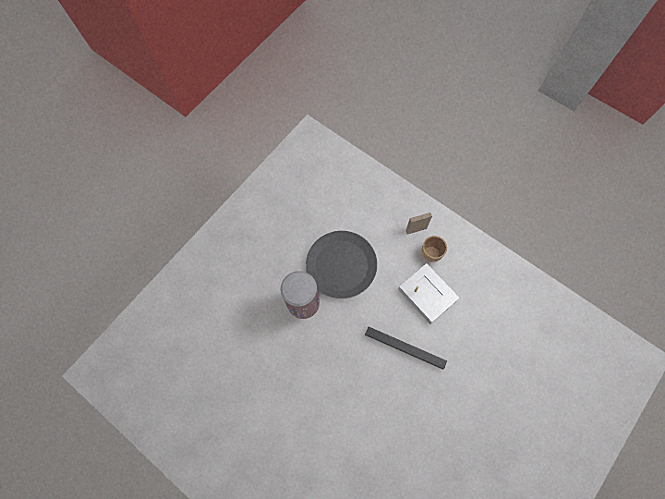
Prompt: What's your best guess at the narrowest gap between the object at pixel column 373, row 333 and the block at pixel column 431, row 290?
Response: Around 5.6 cm.

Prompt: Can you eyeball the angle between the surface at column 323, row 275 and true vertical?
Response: Around 88 degrees.

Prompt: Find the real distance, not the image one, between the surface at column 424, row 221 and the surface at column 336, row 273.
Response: Around 20.9 cm.

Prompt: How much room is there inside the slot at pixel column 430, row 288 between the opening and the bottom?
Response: Around 0.6 cm.

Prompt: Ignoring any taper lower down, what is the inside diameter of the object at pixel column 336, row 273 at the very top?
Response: Around 14.4 cm.

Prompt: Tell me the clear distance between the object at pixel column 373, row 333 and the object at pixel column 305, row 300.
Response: Around 10.6 cm.

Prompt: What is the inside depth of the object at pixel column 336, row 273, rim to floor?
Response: Around 1.1 cm.

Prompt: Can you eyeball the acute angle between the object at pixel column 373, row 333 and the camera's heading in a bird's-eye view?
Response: Around 62 degrees.

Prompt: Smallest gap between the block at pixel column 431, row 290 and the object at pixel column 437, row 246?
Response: Around 0.7 cm.

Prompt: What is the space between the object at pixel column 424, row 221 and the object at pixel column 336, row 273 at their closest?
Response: Around 8.2 cm.

